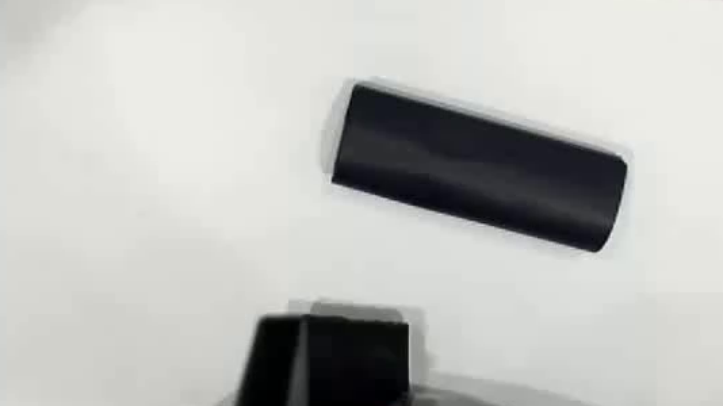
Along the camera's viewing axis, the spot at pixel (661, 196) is 613 mm out.
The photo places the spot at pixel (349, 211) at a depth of 614 mm.
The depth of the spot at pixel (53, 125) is 599 mm.
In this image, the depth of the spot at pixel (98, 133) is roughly 600 mm.
